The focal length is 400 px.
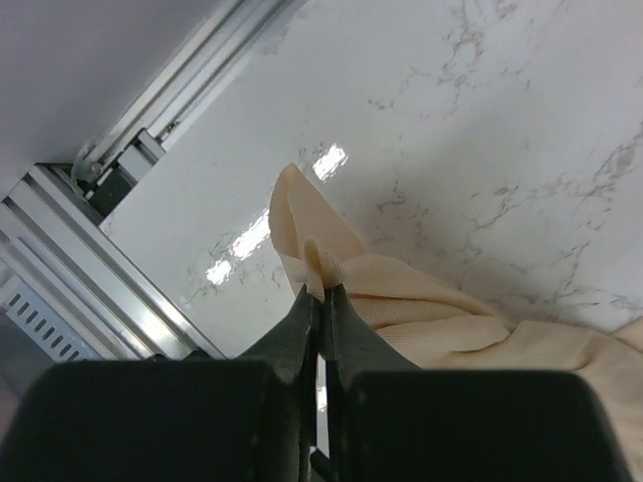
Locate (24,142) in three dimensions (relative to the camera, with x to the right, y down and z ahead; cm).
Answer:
(-24.4, -8.1, 31.4)

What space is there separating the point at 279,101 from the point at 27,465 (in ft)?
1.051

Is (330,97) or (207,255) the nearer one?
(330,97)

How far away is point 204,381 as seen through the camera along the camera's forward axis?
0.033 meters

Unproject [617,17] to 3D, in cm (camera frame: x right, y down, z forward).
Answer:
(21.7, -16.9, 29.2)

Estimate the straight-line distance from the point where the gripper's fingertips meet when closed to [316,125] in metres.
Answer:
0.207

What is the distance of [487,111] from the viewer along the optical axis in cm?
30.9

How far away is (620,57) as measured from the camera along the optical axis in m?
0.296

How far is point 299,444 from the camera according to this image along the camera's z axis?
0.062 meters

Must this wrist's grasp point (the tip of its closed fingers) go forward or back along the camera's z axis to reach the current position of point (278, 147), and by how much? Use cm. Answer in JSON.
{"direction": "forward", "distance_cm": 17.7}

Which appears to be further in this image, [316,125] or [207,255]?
[207,255]

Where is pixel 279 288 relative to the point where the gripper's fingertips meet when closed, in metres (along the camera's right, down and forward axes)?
(-0.040, 0.022, 0.197)

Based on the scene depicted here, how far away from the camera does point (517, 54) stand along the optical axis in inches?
11.86

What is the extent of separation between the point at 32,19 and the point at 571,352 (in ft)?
1.457

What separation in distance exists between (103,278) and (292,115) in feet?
0.741

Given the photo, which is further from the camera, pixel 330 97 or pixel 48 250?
pixel 48 250

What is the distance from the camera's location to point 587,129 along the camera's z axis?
0.306 m

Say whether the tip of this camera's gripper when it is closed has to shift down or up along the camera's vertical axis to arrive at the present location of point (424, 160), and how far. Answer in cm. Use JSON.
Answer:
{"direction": "up", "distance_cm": 8.6}

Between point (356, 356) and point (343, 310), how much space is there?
0.032 meters

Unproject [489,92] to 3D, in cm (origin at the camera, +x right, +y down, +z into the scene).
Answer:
(12.8, -11.8, 30.7)

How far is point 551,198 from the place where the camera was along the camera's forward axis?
31.6cm

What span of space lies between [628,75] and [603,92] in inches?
0.81

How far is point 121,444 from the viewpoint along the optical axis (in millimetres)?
30

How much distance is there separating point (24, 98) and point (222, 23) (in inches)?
6.36

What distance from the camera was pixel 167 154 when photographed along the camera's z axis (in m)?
0.336
